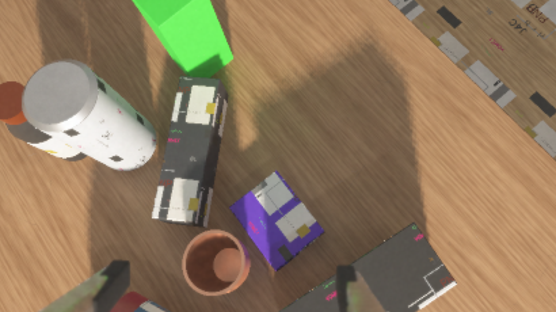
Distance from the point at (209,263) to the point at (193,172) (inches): 3.0
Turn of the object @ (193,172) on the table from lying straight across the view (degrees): 83
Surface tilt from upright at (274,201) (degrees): 90
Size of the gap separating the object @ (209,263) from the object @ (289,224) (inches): 0.3
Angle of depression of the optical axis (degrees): 76
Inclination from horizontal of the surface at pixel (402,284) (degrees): 0
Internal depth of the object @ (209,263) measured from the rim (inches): 2.5
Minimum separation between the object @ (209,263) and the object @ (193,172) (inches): 0.6
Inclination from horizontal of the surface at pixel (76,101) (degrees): 1
